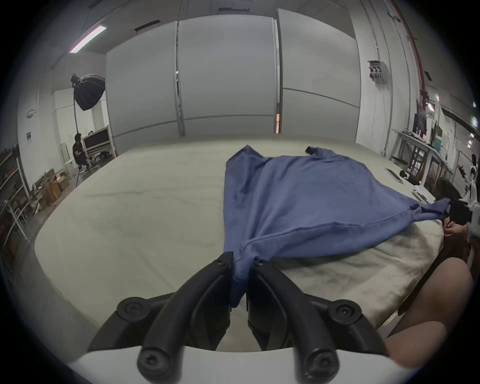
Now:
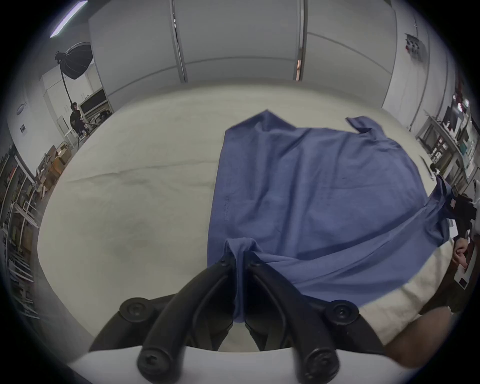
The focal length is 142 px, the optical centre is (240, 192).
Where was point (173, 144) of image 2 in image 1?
[185, 178]
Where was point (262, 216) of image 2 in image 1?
[246, 209]
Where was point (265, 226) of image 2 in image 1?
[248, 213]
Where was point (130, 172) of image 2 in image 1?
[153, 192]
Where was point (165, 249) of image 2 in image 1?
[184, 230]
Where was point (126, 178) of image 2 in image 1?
[149, 195]
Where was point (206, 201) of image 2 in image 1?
[211, 205]
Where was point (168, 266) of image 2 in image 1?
[185, 239]
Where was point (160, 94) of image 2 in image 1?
[165, 144]
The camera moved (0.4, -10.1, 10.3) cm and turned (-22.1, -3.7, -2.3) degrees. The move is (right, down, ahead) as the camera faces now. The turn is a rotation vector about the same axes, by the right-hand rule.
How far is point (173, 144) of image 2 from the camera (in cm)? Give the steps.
Same point in image 1: (185, 178)
Lens distortion: too large to triangulate
Depth by eye ≈ 26.0 cm
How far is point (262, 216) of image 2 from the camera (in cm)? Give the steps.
Same point in image 1: (246, 209)
Lens distortion: small
With the camera's turn undone = (246, 209) rotated by (22.1, 3.7, 2.3) degrees = (256, 154)
Shift in y = 154 - 216 = -62 px
Pixels from centre = 154 - 192 = -38 px
Depth = (focal length · move down - pixels from centre · move ahead) / shift = (142 · (-10.1) - (-38) · 10.3) / (-62) = (-1434.2 - (-391.4)) / (-62) = -1042.8 / (-62) = 16.8 cm
